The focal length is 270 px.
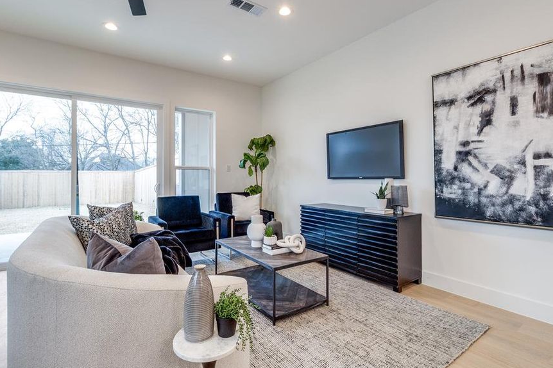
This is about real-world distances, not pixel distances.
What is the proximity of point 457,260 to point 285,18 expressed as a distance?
318cm

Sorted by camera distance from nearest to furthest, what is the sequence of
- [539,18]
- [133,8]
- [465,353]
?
[465,353]
[539,18]
[133,8]

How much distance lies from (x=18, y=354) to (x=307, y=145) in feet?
12.9

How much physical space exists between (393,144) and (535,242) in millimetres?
1532

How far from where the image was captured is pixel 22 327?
1.09m

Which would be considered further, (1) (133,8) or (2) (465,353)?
(1) (133,8)

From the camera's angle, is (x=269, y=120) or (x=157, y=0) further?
(x=269, y=120)

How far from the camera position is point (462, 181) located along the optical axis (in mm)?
2601

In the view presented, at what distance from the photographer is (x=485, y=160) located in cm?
246

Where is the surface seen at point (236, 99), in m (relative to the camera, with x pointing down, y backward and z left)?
(-1.62, -5.20, 0.77)

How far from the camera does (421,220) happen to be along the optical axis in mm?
2976

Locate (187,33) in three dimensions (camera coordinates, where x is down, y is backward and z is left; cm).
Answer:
(-188, -339, 111)

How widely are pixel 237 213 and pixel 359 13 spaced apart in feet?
10.0

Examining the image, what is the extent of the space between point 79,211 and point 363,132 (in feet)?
13.5

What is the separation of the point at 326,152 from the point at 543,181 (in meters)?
2.43

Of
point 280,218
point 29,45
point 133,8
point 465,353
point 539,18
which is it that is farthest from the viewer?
point 280,218

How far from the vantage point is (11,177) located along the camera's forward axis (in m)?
3.51

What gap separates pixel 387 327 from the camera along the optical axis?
2.07m

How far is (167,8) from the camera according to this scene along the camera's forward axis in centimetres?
287

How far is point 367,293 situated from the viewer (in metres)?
2.67

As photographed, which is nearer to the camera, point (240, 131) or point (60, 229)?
point (60, 229)

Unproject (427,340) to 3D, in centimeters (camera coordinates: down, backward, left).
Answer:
(111, -190, -106)

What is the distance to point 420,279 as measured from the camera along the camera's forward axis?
2.95 meters
